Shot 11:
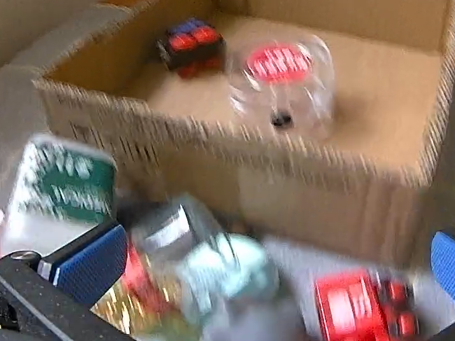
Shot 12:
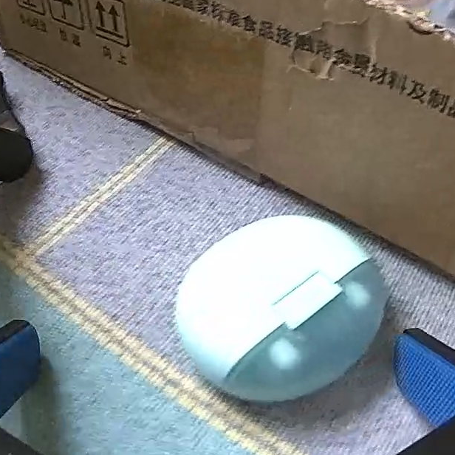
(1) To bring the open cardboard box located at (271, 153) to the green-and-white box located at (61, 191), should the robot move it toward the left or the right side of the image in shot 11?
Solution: Left
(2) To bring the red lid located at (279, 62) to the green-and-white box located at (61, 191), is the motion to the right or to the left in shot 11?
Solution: Left
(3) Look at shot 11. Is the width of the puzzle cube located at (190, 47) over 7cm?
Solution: No
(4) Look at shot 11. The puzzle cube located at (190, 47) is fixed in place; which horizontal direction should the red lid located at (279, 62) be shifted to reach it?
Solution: Left
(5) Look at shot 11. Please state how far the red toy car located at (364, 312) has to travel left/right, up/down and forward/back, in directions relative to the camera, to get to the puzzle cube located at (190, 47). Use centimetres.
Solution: Left 11cm, then up 15cm, then forward 16cm
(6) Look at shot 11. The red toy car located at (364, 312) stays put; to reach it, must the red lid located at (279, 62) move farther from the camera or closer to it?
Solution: Closer
